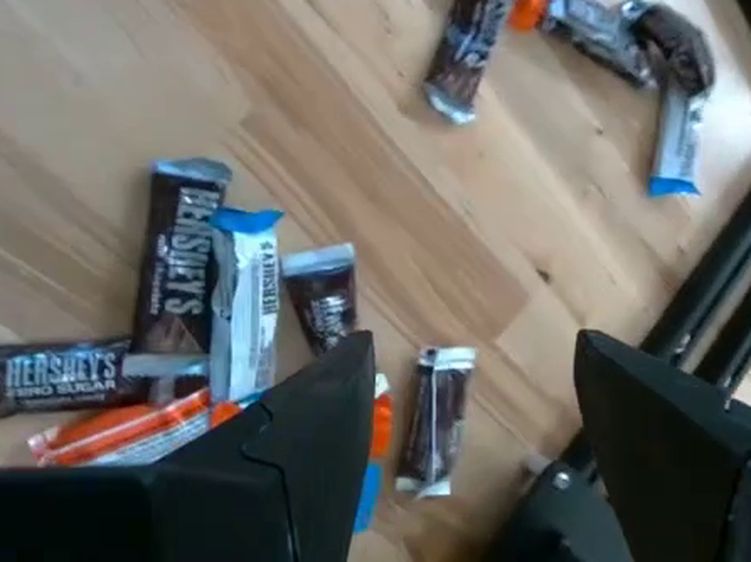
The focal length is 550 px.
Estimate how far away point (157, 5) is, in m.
0.212
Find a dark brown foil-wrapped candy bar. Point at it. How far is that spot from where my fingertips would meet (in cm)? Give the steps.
Where the fingertips would meet: at (485, 352), depth ≈ 10.9 cm
Dark brown foil-wrapped candy bar: at (445, 362), depth ≈ 27.9 cm
Forward = object depth - fingertip depth = 27.9 - 10.9 = 17.0 cm
Right of the fingertips ≈ -0.4 cm
Down from the fingertips ≈ 3.4 cm
Total distance = √(forward² + right² + down²) = √(17.0² + (-0.4)² + 3.4²) = 17.3 cm
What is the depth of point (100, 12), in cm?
20.4
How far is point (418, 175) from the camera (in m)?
0.270
